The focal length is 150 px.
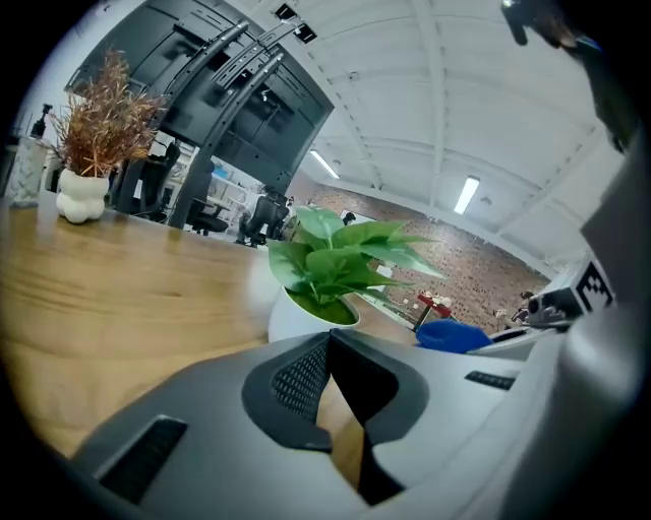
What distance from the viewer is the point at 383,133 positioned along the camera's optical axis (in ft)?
6.866

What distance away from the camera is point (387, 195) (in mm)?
3814

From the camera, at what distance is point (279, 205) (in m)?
2.119

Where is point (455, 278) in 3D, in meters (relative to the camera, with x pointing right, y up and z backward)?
(2.948, -0.475, -2.913)

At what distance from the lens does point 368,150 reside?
2.736 metres

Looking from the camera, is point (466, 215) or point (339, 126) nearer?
point (339, 126)

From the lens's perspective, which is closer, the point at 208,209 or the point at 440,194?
the point at 208,209

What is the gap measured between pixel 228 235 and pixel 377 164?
11.252ft

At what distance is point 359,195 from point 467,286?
3.617m

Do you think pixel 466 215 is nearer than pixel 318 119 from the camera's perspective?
No

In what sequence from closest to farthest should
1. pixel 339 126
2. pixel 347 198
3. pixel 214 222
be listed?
pixel 214 222 < pixel 339 126 < pixel 347 198

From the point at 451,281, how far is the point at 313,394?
4.079 meters

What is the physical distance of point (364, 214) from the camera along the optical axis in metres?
3.995

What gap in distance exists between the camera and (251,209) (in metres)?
2.273

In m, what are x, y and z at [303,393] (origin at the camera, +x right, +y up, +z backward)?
(-0.013, -0.075, -0.068)

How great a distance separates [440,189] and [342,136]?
2.329 metres

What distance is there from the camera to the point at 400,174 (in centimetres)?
298.5

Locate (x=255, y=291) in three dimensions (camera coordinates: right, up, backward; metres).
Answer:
(-0.130, -0.062, -0.264)

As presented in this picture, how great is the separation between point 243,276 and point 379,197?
4.283m

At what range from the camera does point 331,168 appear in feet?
12.592

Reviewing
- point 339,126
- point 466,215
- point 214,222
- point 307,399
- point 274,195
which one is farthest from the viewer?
point 466,215

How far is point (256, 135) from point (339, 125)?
2.677 metres

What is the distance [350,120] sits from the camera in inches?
81.86
